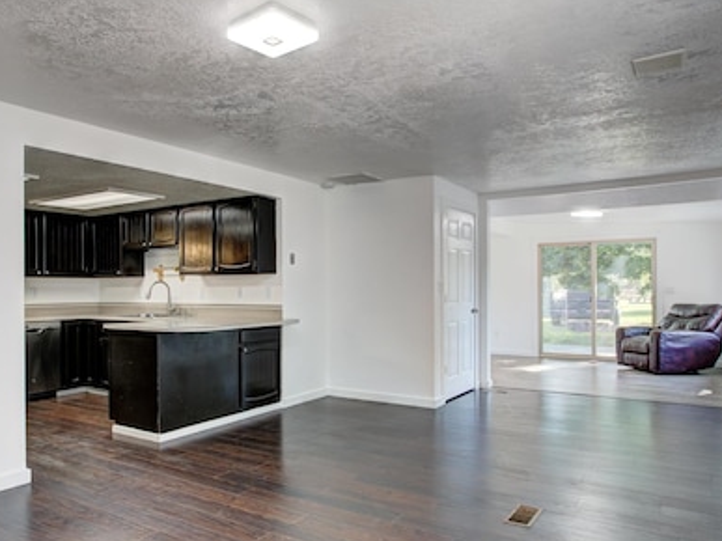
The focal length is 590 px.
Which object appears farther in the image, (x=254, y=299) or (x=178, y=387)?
(x=254, y=299)

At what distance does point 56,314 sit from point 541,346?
7821mm

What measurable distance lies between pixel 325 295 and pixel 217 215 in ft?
4.77

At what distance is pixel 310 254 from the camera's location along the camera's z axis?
6.24m

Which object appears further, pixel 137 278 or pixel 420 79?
pixel 137 278

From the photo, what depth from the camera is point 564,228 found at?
34.3ft

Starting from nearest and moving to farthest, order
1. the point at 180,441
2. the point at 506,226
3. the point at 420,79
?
the point at 420,79
the point at 180,441
the point at 506,226

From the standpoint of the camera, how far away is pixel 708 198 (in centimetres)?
688

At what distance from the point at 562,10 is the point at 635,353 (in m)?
7.40

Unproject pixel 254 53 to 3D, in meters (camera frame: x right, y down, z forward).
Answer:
(-0.51, -1.02, 2.76)

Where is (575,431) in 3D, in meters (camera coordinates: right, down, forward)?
(1.73, 1.32, 5.00)

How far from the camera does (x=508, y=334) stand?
428 inches

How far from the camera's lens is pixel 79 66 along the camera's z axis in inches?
111

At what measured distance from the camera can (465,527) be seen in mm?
2949

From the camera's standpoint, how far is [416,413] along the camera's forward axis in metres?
5.62

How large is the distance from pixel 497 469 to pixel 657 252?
294 inches

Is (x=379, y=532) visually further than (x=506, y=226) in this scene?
No

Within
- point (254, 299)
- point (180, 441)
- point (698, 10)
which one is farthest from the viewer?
point (254, 299)

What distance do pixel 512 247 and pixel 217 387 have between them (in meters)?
7.33

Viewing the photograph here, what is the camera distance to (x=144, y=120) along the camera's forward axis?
12.4 ft

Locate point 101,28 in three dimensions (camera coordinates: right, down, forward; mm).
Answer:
(-1104, -1025, 2436)

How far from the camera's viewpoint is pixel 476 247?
7189mm

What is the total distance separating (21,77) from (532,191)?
532 cm
